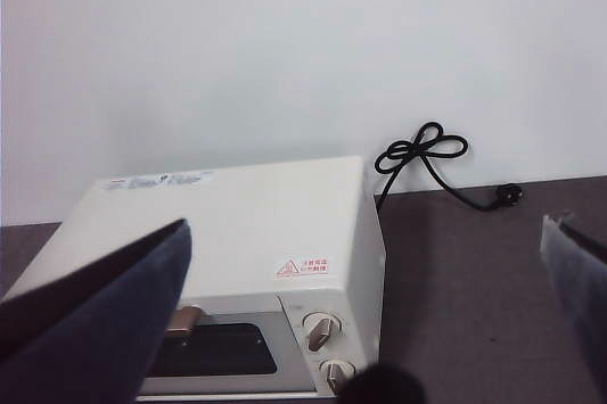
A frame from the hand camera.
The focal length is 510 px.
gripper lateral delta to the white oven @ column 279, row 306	3 inches to the left.
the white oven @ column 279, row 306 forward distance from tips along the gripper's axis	11 inches.
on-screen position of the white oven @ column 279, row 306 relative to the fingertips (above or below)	Below.
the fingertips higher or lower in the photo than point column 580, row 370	Higher.
